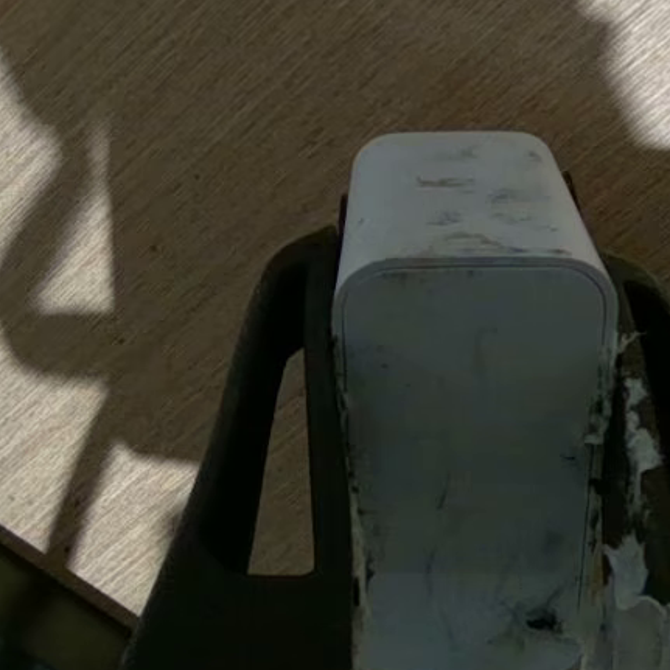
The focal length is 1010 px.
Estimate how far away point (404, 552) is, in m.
0.112
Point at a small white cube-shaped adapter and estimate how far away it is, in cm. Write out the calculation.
Pixel: (473, 297)
Endpoints: (342, 406), (607, 406)
Size in pixels = 607 - 342 = 265 px
Physical size ≈ 2.8 cm
Depth = focal length * physical size / size in pixels = 1010 * 2.8 / 265 = 10.7 cm
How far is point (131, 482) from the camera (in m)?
0.169
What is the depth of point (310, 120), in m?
0.155
